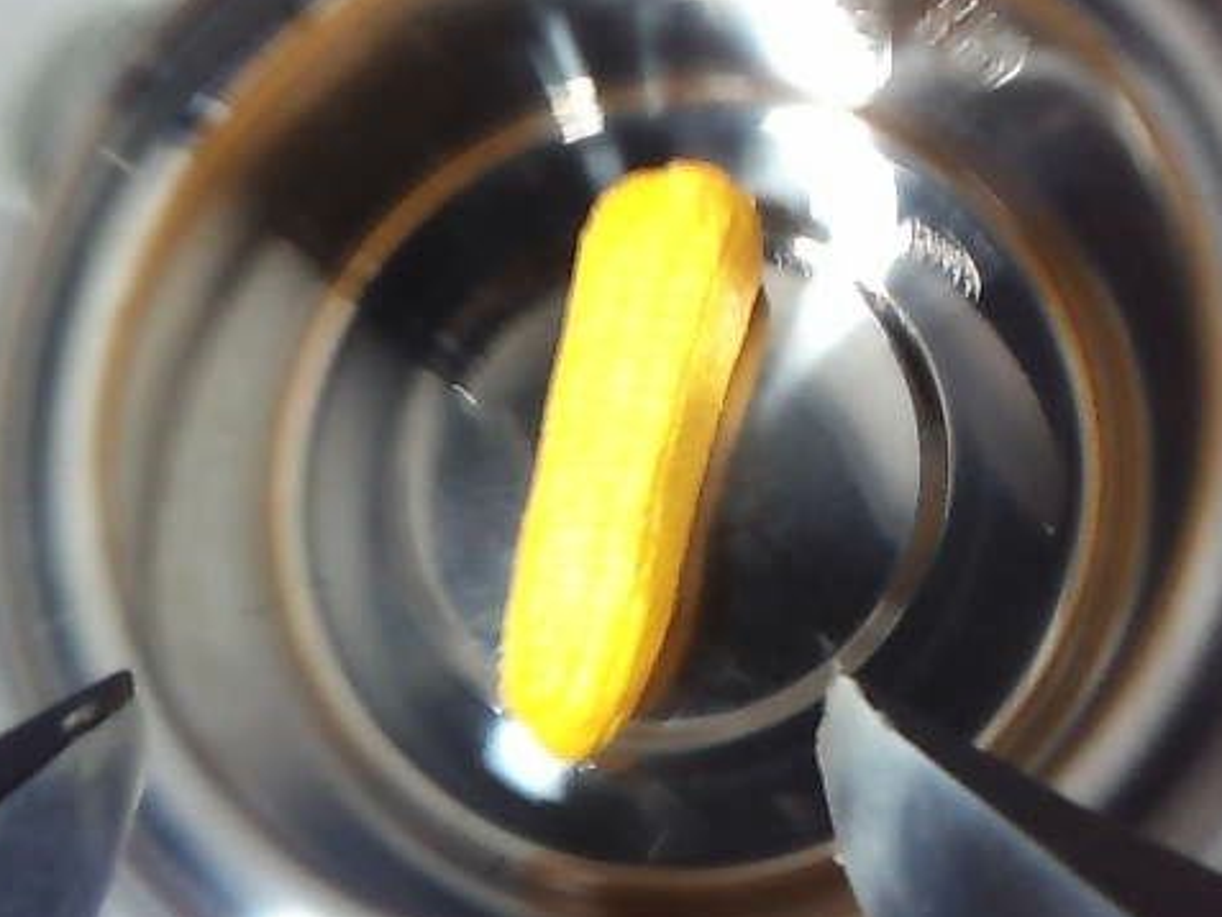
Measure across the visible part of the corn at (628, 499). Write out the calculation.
Physical size ≈ 13.1 cm
Opposite edges: (574, 764), (697, 162)
Apparent size = sqrt((697 - 574)^2 + (764 - 162)^2) = 614 px
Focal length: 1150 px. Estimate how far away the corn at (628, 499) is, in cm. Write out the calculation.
Depth = focal length * physical size / apparent size = 1150 * 13.1 / 614 = 24.5 cm
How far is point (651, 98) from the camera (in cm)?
26.4
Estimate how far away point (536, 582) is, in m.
0.24
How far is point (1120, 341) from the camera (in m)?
0.21
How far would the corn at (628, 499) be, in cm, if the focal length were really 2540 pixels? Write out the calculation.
Depth = focal length * physical size / apparent size = 2540 * 13.1 / 614 = 54.2 cm
